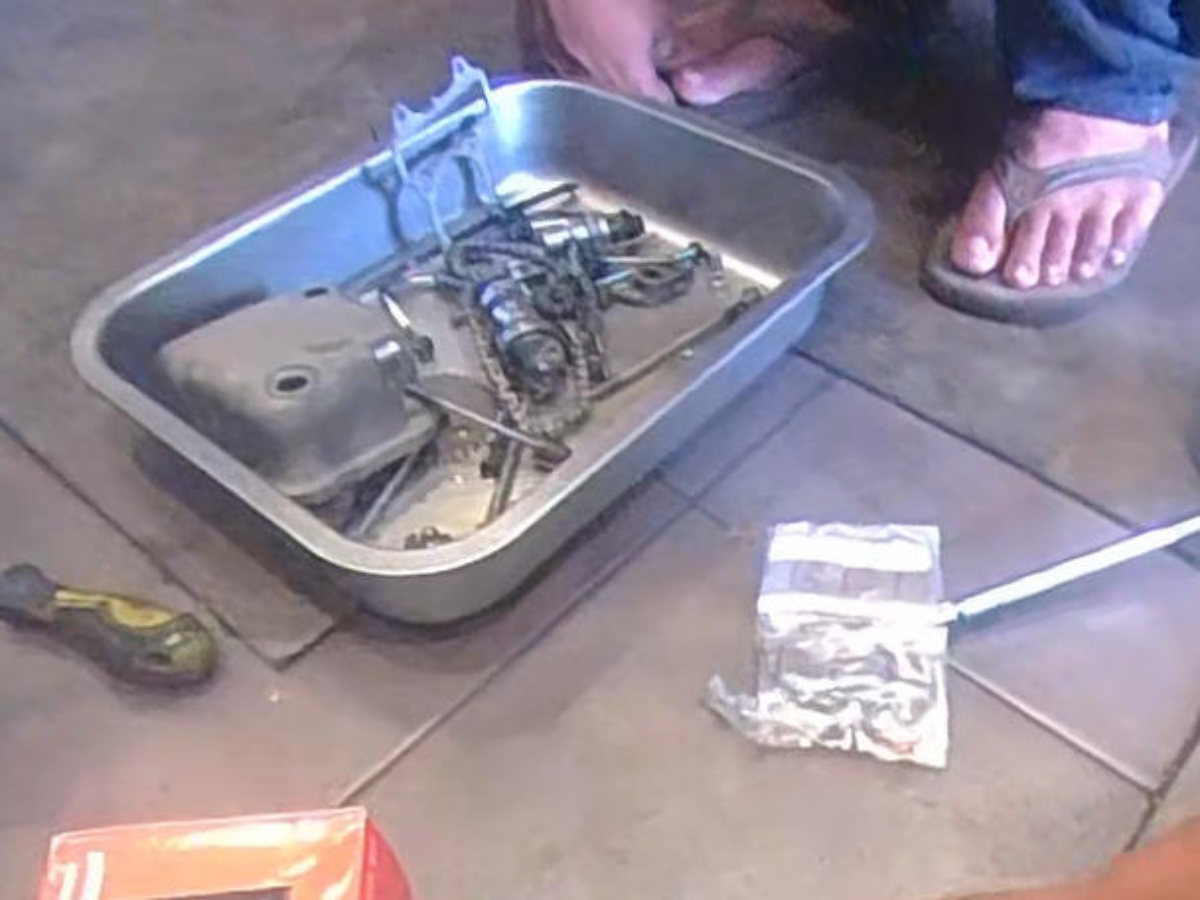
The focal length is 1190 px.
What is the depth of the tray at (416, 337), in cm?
62.8
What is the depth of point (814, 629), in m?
0.502
